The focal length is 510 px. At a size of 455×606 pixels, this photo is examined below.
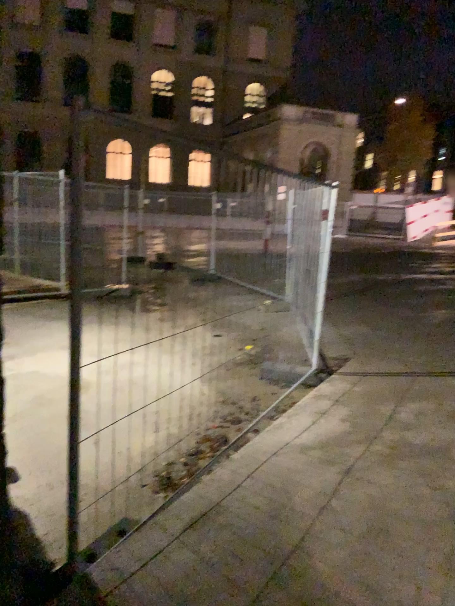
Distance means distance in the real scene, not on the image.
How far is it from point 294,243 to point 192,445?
1.80 m

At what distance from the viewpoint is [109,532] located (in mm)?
2293

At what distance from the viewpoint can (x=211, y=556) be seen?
6.80 ft

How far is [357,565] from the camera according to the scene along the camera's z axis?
212cm

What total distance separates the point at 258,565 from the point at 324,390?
267cm

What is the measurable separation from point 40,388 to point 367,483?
284 centimetres

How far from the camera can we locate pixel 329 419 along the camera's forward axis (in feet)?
12.7

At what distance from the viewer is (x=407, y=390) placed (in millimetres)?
4719

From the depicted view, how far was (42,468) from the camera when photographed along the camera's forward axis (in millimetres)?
3129

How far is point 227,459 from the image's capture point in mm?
3051

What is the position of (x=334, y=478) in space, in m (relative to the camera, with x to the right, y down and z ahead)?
(0.61, 1.04, 2.88)

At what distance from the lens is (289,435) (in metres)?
3.47

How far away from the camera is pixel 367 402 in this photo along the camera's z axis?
14.2 feet

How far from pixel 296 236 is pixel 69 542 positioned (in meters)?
2.87

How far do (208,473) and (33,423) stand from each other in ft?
5.18

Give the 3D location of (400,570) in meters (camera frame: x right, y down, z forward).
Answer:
(0.73, 1.15, 2.12)

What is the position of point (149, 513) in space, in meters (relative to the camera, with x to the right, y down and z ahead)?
(-0.37, 1.04, 2.41)
